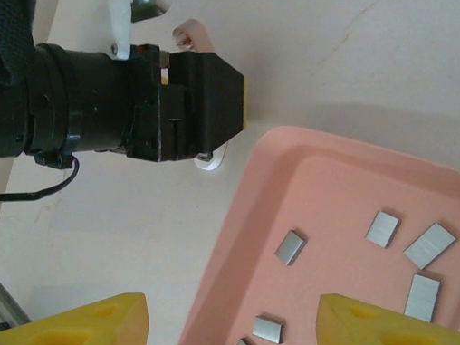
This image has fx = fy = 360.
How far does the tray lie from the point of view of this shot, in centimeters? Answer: 22.3 centimetres
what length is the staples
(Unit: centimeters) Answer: 1.8 centimetres
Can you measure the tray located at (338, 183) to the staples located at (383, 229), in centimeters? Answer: 4.0 centimetres
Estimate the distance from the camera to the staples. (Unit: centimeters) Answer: 19.7 centimetres
